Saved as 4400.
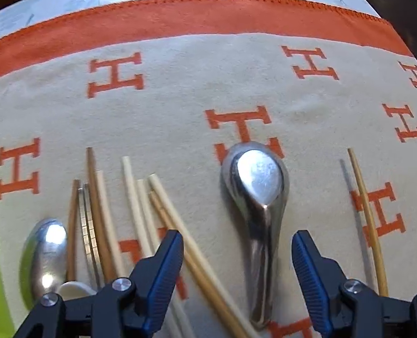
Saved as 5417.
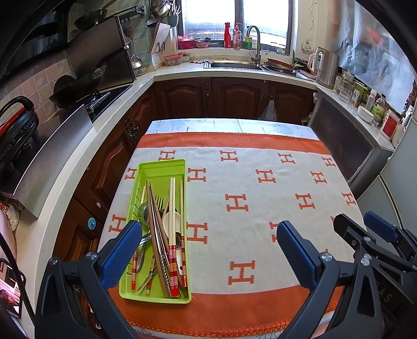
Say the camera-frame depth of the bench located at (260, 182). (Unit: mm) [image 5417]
377 mm

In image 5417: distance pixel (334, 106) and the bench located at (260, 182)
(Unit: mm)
805 mm

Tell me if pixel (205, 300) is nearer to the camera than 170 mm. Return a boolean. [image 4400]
true

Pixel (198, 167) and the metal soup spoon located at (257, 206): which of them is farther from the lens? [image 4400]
pixel (198, 167)

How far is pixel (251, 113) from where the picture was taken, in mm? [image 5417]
994 mm

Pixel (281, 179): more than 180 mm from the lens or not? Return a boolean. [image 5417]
true

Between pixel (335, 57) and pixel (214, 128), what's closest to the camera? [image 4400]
pixel (214, 128)

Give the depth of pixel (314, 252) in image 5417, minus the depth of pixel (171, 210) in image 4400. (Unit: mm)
-83 mm

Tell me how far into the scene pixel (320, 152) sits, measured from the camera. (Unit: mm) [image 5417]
456 mm

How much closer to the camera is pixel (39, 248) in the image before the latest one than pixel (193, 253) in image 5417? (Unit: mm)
140 mm

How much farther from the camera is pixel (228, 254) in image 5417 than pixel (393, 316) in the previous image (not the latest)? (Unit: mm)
213 mm

